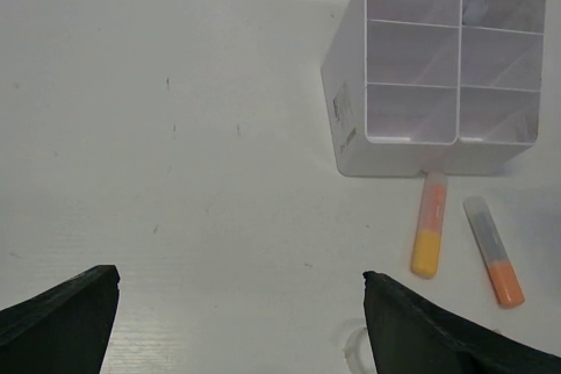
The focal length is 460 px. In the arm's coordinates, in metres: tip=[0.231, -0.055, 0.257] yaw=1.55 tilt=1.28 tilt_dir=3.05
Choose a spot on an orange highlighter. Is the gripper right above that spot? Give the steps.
Orange highlighter: at (503, 277)
Spot straight below the gripper: (183, 361)
Offset right in the image: about 0.305 m
Offset up in the image: about 0.086 m
Image right, in the arm's axes = (cos(yaw), sin(yaw)) = (cos(1.55), sin(1.55)) = (0.021, 1.000)
Image up, in the arm's axes = (-sin(yaw), cos(yaw)) = (-1.000, 0.021)
Move = offset right * image right + offset up * image up = 0.305 * (0.021, 1.000) + 0.086 * (-1.000, 0.021) = (-0.080, 0.307) m
Target = tip + move = (0.231, -0.055) + (-0.080, 0.307) = (0.151, 0.252) m
Length of the move = sqrt((-0.080)^2 + 0.307^2) = 0.317 m
Lined up (within 0.02 m)? 0.317 >= 0.02, so no
